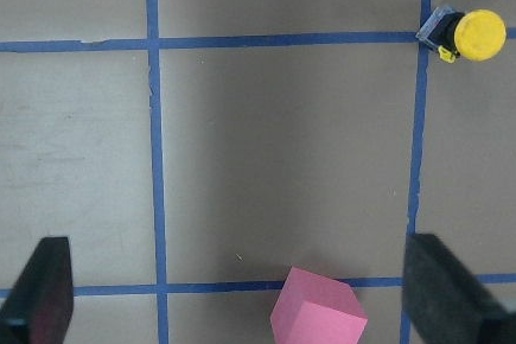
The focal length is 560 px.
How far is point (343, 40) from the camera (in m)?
0.489
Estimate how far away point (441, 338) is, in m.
0.122
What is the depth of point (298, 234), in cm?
52.7
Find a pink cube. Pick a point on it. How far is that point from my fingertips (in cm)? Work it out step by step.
Where the fingertips would meet: pixel (237, 244), depth ~ 15.9 cm
Pink cube: pixel (318, 316), depth ~ 47.7 cm
Forward = object depth - fingertip depth = 47.7 - 15.9 = 31.8 cm
Right of the fingertips ~ 9.3 cm
Down from the fingertips ~ 13.9 cm
Total distance = sqrt(forward**2 + right**2 + down**2) = sqrt(31.8**2 + 9.3**2 + 13.9**2) = 35.9 cm
